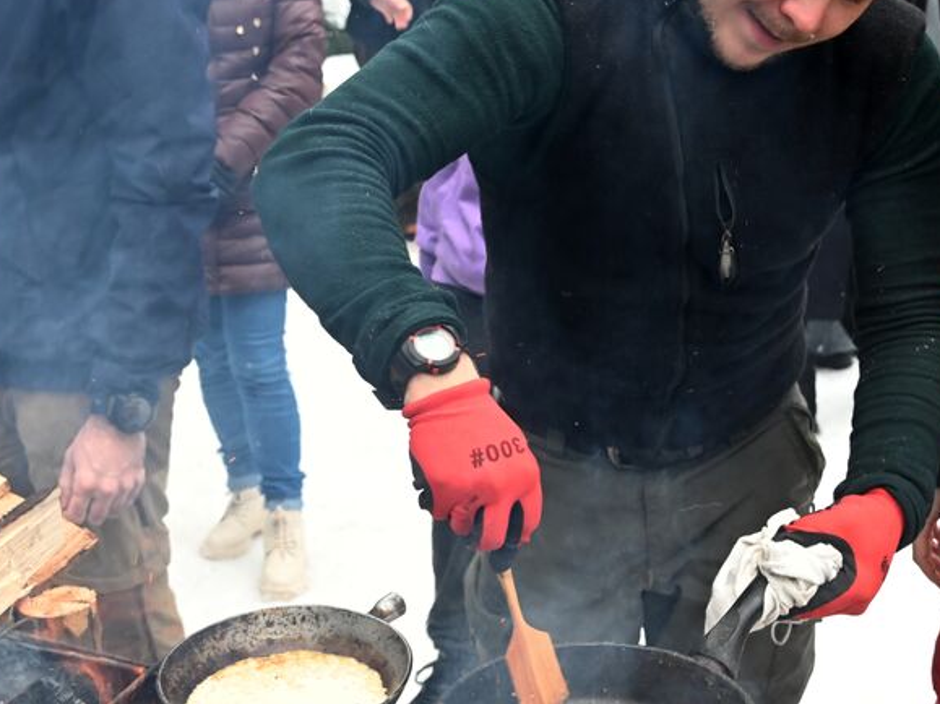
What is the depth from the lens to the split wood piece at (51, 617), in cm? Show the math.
Opposite edges: (15, 613), (95, 613)
Real span across the view ≈ 17.4 cm
Span in pixels = 95 − 15 = 80 px
Focal length ≈ 1470 px
Depth = focal length × real span / span in pixels = 1470 × 17.4 / 80 = 319.7 cm
